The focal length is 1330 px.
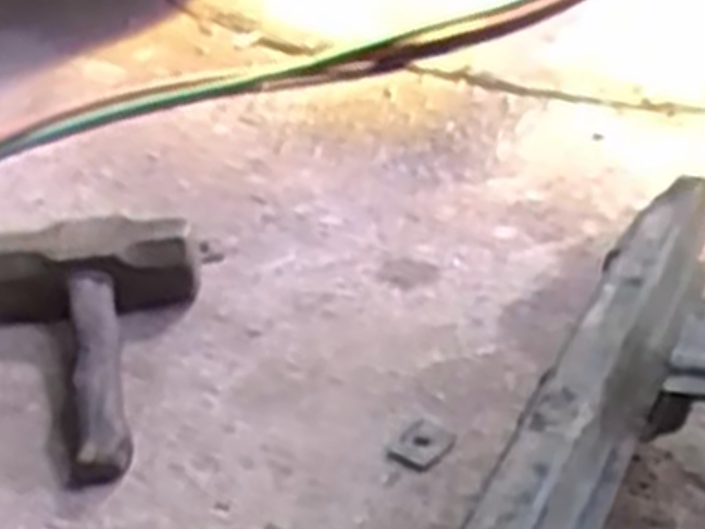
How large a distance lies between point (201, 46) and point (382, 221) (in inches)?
17.03

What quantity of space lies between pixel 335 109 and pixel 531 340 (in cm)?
41.3

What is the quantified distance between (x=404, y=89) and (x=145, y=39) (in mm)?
354

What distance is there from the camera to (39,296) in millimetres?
971

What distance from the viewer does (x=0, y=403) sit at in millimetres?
906

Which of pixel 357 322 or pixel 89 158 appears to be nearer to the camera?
pixel 357 322

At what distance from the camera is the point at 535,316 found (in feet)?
3.10

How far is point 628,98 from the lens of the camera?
119.7cm

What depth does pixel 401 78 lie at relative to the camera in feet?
4.24

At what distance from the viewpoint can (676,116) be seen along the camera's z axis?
1.20 metres

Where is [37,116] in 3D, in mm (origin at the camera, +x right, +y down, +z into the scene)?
(-317, -149, 1326)

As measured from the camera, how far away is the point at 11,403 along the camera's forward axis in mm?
903

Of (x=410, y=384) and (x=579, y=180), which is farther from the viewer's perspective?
(x=579, y=180)

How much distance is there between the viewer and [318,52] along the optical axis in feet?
4.46

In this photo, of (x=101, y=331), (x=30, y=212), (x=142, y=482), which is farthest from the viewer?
(x=30, y=212)

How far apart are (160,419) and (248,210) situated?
28.2 cm

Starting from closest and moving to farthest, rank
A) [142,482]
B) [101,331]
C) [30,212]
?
[142,482] < [101,331] < [30,212]

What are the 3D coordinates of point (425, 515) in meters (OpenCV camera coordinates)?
(0.042, 0.146, 0.782)

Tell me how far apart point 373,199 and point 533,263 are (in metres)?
0.17

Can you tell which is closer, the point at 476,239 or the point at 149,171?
the point at 476,239

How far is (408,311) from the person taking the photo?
3.159ft

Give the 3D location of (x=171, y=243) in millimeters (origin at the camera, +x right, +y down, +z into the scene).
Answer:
(-132, -15, 967)

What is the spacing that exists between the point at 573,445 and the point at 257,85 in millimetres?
732
